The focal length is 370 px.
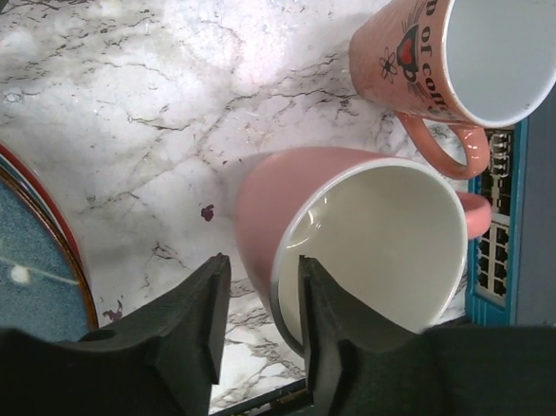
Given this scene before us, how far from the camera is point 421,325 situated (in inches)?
5.92

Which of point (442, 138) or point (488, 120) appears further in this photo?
point (442, 138)

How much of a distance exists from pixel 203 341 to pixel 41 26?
16.0 centimetres

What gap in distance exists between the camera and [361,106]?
9.05 inches

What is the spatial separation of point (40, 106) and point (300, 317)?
0.501ft

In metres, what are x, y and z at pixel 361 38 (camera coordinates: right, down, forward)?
(0.045, -0.092, 0.202)

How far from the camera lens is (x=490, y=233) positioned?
0.27 meters

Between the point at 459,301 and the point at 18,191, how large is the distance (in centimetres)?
31.1

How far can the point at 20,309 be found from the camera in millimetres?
150

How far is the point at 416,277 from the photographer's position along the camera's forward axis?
16.2 cm

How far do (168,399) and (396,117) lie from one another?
0.22 metres

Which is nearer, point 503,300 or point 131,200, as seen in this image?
point 131,200

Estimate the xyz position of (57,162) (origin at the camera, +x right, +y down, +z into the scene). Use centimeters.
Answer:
(-10.8, -2.2, 18.2)

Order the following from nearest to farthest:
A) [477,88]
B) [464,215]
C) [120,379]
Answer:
1. [120,379]
2. [464,215]
3. [477,88]

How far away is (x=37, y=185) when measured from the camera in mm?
149

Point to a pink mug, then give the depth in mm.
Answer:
(353, 243), 198 mm

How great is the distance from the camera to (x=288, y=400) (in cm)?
27.4

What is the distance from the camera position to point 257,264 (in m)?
0.14
